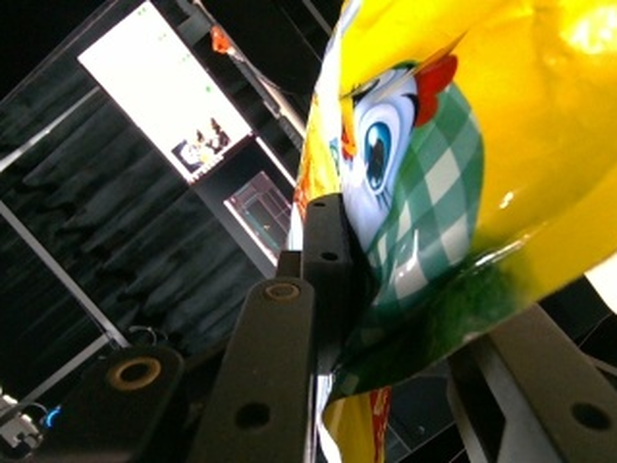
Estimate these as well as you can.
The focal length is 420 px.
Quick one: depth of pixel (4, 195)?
106.6 in, roughly.
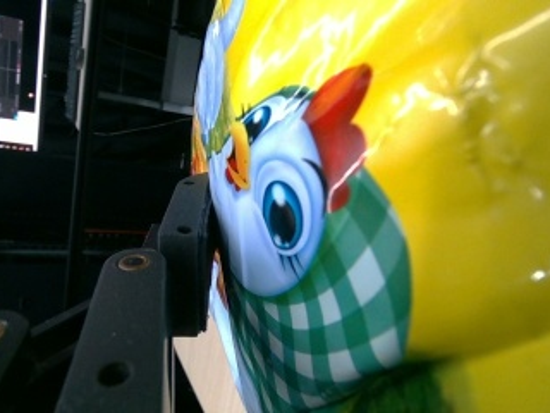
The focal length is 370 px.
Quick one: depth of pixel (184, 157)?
82.8 in, roughly.
